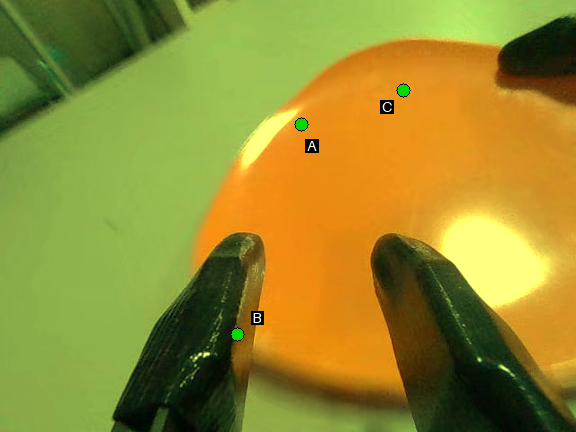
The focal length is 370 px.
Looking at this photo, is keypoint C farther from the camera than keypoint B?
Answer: yes
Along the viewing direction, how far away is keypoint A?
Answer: ~254 mm
